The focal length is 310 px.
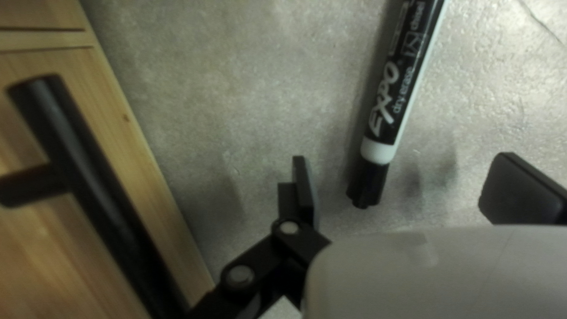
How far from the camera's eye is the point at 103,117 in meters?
0.140

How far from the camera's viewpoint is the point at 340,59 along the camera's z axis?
0.155m

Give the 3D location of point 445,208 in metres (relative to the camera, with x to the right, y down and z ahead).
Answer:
(0.094, 0.025, 0.182)

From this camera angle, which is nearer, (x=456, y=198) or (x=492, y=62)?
(x=492, y=62)

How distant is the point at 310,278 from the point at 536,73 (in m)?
0.155

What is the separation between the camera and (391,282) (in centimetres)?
7.3

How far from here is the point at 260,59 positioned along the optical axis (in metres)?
0.156

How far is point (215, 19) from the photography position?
15.0 cm

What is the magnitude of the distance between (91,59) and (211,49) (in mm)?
53

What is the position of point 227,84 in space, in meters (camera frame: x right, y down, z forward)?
(-0.027, -0.041, 0.161)

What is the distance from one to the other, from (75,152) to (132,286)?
43mm

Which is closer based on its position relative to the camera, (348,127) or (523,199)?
(523,199)

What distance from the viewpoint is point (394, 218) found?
0.186 m

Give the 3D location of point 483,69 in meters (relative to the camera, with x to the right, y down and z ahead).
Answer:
(0.098, -0.046, 0.153)

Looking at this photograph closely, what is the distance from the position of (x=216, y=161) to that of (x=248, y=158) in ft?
0.060

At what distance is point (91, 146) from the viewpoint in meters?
0.085

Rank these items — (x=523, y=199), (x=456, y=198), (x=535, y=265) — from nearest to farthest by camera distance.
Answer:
(x=535, y=265), (x=523, y=199), (x=456, y=198)

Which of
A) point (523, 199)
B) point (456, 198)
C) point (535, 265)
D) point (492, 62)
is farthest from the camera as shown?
point (456, 198)

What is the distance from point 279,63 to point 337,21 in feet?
0.109

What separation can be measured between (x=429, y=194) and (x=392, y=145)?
48 mm

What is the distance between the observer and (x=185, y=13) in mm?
150

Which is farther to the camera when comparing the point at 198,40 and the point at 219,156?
the point at 219,156

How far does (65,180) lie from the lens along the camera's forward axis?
8.2cm
